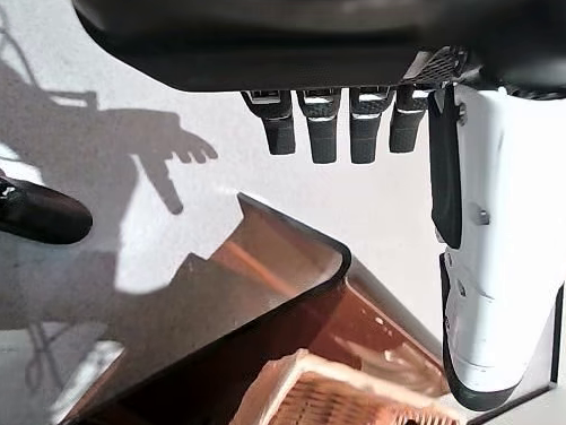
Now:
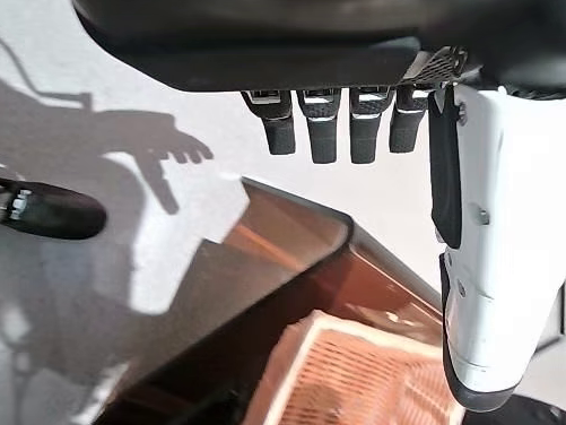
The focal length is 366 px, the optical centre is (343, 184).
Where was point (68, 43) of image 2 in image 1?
[77, 42]
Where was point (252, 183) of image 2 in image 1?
[248, 200]
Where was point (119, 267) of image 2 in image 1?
[98, 276]
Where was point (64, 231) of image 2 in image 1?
[46, 232]
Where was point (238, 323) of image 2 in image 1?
[217, 350]
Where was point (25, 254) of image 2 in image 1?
[1, 253]
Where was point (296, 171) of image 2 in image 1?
[295, 191]
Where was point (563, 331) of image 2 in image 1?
[554, 379]
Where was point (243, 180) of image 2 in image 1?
[239, 196]
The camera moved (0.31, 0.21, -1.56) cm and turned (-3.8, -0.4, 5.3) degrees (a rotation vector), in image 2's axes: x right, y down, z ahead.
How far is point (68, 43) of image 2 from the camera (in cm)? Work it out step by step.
Same point in image 1: (77, 42)
Lens distortion: small
With the camera's turn undone = (77, 42) rotated by (3.8, 0.4, -5.3) degrees = (61, 40)
Disparity in x = 61 - 68 = -7 px, too small to triangulate
Depth by eye ≈ 48.0 cm
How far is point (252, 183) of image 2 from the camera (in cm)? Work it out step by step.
Same point in image 1: (248, 200)
Lens distortion: small
With the camera's turn undone = (248, 200) rotated by (3.8, 0.4, -5.3) degrees = (252, 184)
Disparity in y = 184 - 183 = 1 px, too small to triangulate
Depth by eye ≈ 60.1 cm
